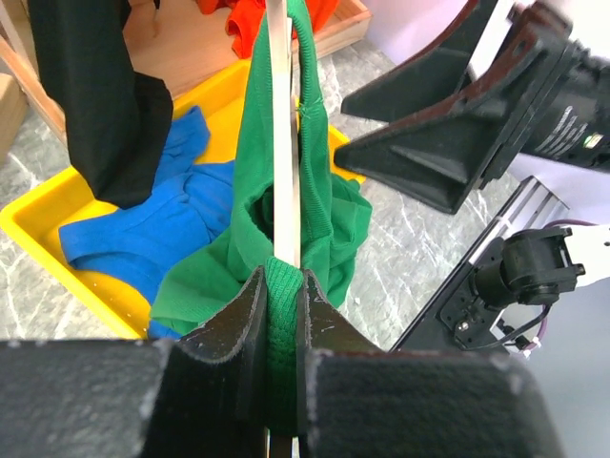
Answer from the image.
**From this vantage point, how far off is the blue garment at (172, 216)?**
~16.4 in

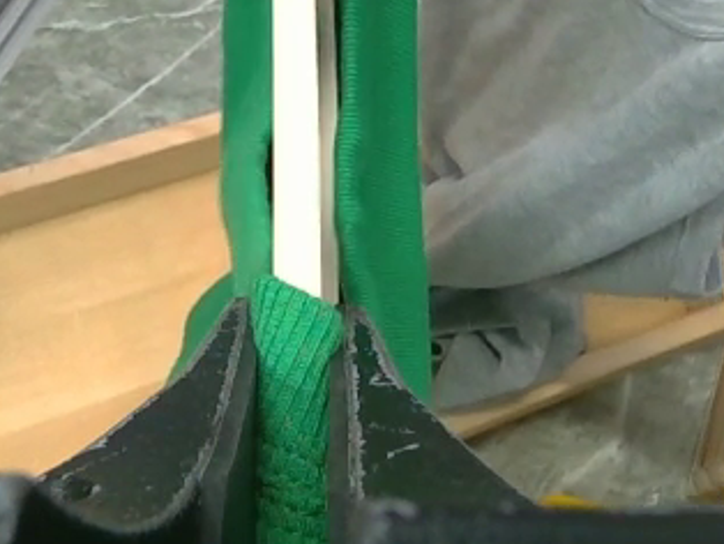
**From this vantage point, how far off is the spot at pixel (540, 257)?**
~15.0 in

